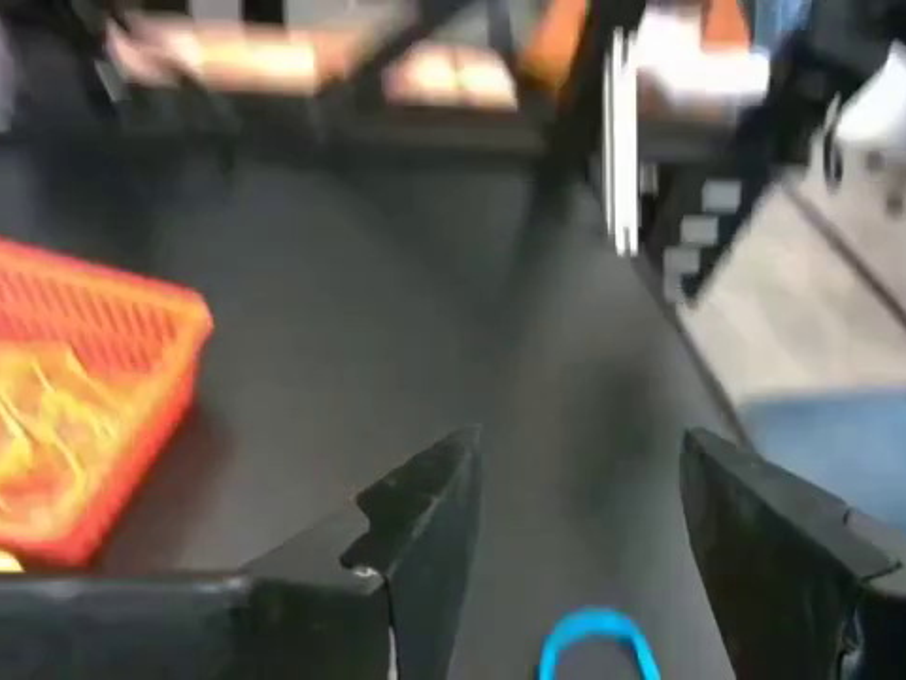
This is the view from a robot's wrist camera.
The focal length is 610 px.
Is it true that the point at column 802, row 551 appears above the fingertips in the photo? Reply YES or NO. NO
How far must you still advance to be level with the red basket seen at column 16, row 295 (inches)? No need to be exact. 7 inches
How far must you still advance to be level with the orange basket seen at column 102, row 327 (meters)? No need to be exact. 0.17 meters
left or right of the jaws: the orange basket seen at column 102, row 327 left
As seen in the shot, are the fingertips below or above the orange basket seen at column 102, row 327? below
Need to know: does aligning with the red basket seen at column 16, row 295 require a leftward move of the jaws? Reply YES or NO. YES
